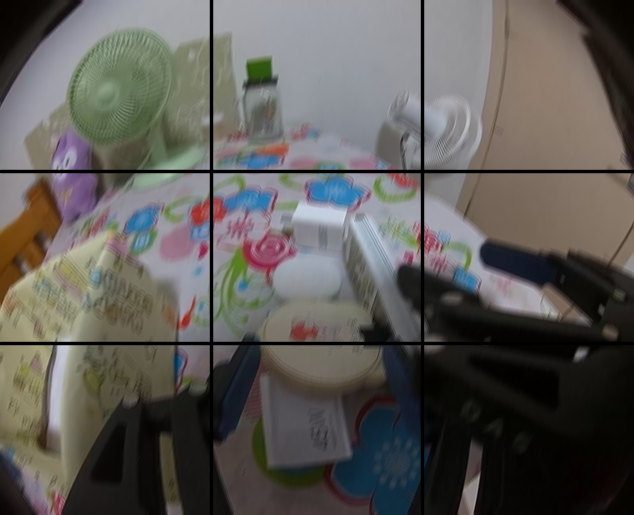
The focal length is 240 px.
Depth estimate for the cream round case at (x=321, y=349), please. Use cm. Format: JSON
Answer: {"answer_cm": 13.4}
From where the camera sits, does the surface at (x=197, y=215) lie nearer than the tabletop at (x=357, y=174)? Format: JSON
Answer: {"answer": true}
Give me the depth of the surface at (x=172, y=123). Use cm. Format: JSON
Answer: {"answer_cm": 41.5}
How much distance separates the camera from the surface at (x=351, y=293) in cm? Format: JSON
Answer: {"answer_cm": 19.8}
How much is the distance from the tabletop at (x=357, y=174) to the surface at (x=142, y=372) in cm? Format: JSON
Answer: {"answer_cm": 34.6}
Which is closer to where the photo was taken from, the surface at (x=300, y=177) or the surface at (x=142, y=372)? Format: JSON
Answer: {"answer": "surface at (x=142, y=372)"}
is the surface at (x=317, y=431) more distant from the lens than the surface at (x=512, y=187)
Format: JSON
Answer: {"answer": false}
